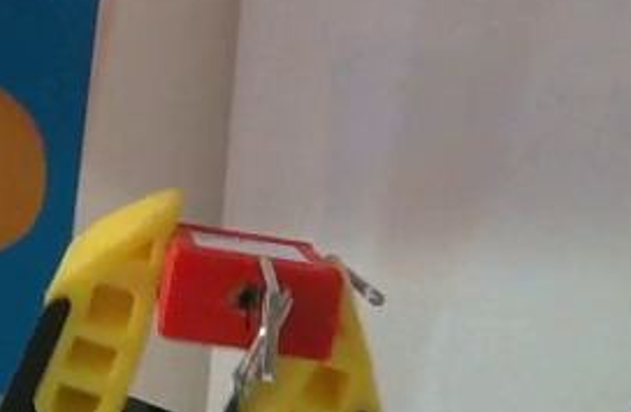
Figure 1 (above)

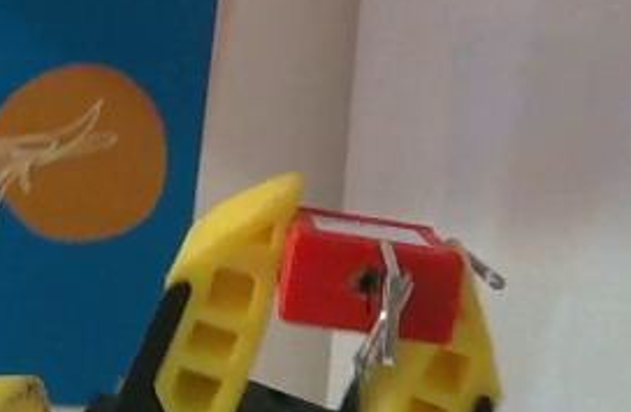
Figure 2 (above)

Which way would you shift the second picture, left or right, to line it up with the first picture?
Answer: Left.
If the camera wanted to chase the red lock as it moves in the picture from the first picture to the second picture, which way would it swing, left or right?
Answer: Right.
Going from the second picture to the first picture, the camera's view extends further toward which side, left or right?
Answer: Right.
